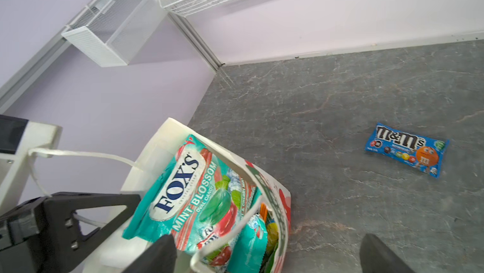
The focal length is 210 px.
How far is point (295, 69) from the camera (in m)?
0.65
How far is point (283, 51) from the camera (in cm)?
70.2
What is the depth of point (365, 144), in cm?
43.4
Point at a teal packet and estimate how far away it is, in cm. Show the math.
Pixel: (197, 202)
Edges: (154, 183), (224, 235)
Apparent span = √((224 − 154)² + (235 − 183)²) = 87 px
Physical span ≈ 10.7 cm
Depth = focal length × physical span / apparent span = 210 × 10.7 / 87 = 25.8 cm
